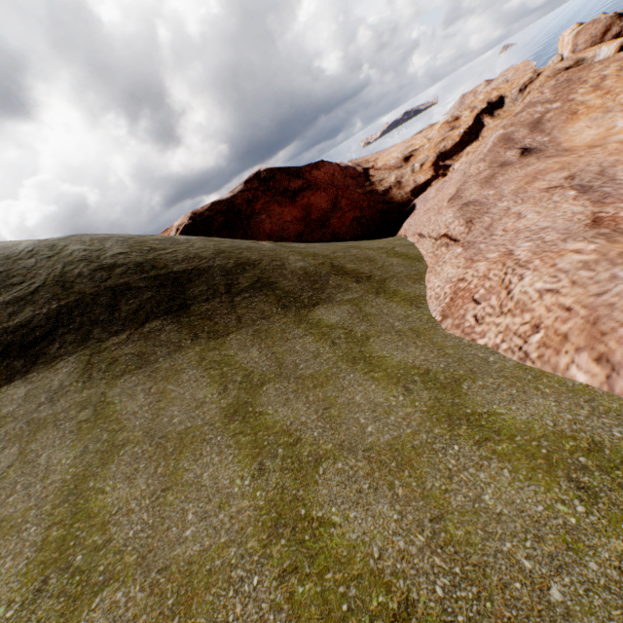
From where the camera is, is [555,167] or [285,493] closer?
[285,493]

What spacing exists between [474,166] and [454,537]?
20363mm

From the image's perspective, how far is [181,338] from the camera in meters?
10.2

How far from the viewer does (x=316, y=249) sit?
54.3 ft

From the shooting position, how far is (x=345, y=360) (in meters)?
7.99

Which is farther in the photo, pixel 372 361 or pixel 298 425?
pixel 372 361

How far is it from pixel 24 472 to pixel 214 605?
19.5ft

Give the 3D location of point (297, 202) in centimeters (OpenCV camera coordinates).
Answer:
(-120, -922, 2647)

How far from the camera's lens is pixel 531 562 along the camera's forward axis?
304 cm

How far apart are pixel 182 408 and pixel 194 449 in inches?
61.5

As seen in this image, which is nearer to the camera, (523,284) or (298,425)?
(298,425)

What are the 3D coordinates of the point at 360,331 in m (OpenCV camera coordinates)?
(1.46, 0.59, 9.23)

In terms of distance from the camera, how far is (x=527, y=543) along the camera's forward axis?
320 cm

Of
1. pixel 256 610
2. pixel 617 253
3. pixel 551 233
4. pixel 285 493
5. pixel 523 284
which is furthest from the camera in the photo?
pixel 551 233

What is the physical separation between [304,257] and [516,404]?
11103mm

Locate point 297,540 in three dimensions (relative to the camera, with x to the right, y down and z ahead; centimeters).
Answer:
(-18, 285, 387)

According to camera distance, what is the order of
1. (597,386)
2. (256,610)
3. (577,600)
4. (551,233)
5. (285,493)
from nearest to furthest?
1. (577,600)
2. (256,610)
3. (285,493)
4. (597,386)
5. (551,233)

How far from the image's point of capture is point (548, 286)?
662 cm

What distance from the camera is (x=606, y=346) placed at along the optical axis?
5.10 m

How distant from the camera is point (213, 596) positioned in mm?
3498

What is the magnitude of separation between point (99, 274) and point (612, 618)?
15.4 meters

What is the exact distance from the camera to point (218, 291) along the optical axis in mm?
11977

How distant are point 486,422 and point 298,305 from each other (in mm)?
7409
